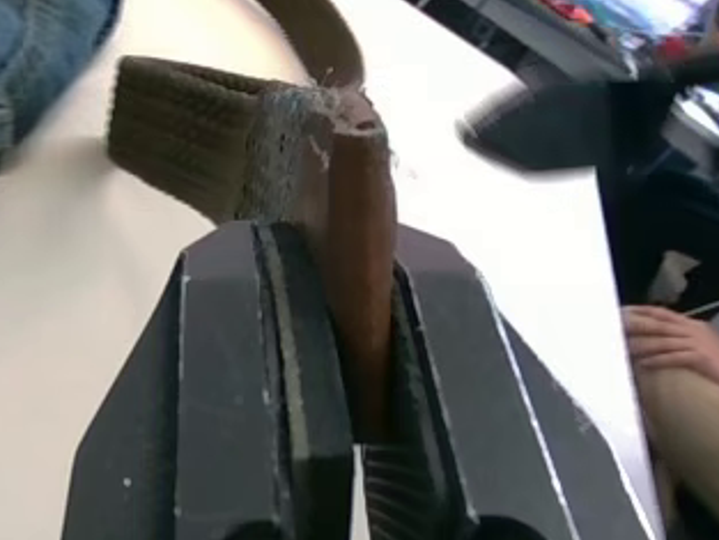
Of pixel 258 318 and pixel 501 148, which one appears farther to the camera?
pixel 501 148

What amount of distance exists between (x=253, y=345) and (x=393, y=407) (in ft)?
0.038

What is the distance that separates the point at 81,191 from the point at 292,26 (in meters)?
0.202

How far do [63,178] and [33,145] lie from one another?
16 mm

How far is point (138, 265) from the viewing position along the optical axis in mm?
236

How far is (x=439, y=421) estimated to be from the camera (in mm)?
65

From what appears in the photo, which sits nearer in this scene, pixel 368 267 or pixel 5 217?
pixel 368 267

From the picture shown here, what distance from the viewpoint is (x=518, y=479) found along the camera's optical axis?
6.3cm

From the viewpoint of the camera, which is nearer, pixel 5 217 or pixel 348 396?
pixel 348 396

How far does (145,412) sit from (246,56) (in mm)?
335

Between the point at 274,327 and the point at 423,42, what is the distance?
0.465 meters

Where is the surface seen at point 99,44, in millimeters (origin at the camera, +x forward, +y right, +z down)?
(317, -94, -82)

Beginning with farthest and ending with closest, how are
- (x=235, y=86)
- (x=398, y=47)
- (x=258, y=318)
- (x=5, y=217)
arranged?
(x=398, y=47), (x=5, y=217), (x=235, y=86), (x=258, y=318)

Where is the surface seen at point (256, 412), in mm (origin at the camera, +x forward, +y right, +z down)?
(63, -7, 10)

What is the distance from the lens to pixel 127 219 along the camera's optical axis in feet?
0.812

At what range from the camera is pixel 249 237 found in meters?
0.080

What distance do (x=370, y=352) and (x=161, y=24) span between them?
0.320m

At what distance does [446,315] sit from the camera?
0.072 m

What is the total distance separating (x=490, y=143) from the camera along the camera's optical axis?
0.243m

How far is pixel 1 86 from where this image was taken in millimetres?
235

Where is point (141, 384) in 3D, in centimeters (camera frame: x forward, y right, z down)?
(6.7, -1.6, 0.9)

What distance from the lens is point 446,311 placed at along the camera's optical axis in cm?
7.3

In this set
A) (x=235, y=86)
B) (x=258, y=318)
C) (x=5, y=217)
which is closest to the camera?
(x=258, y=318)
